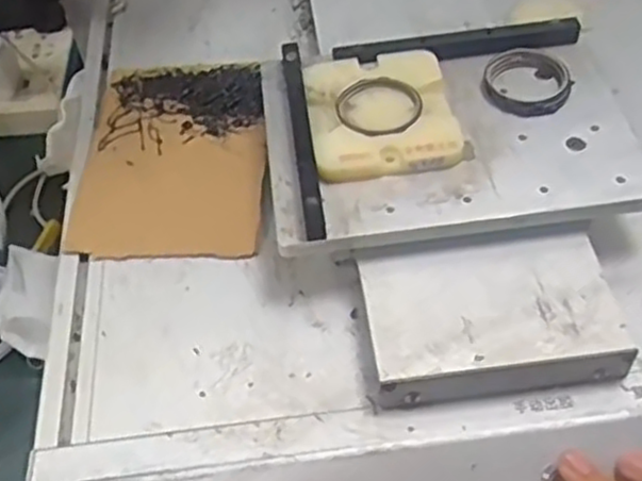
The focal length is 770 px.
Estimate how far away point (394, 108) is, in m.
0.427
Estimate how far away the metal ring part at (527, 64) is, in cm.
43.8
